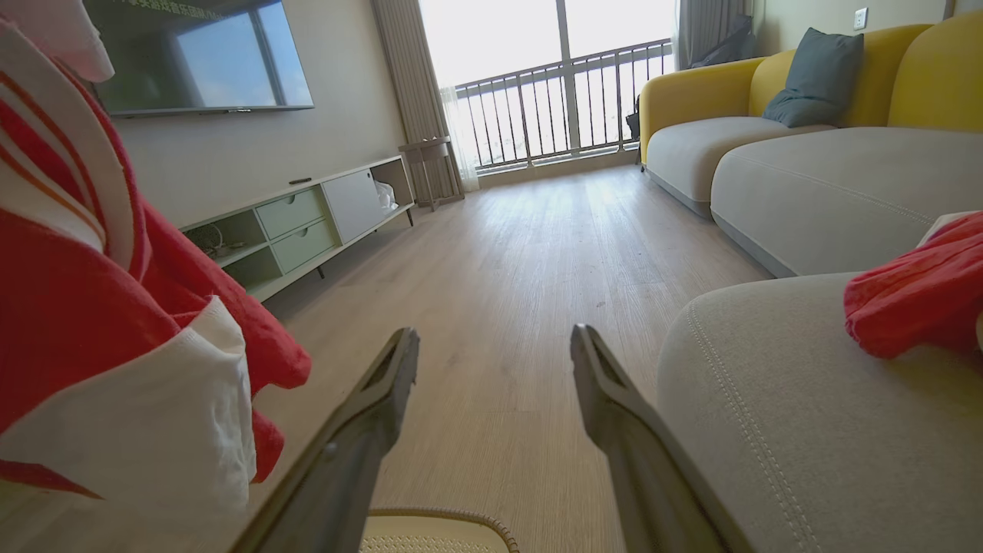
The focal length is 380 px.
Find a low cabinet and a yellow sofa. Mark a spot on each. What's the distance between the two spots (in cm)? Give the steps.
Low cabinet: at (307, 223), depth ≈ 176.1 cm
Yellow sofa: at (729, 100), depth ≈ 227.4 cm
Difference across the image ≈ 244.3 cm
Depth difference = 227.4 - 176.1 = 51.3 cm
Distance = sqrt(difference across the image^2 + depth difference^2) = sqrt(244.3^2 + 51.3^2) = 249.6 cm
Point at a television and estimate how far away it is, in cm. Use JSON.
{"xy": [200, 61], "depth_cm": 157.7}
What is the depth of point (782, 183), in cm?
98.7
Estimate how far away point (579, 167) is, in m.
3.563
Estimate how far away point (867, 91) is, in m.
1.279
